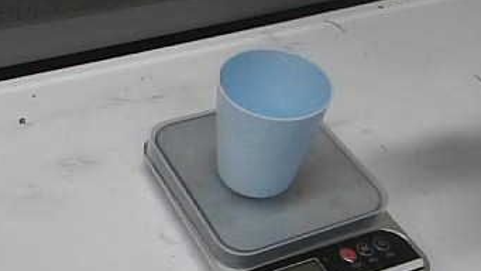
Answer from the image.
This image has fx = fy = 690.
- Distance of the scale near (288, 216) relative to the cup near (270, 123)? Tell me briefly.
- Going straight from the cup near (270, 123) to the scale near (288, 216) covers 8.5 centimetres.
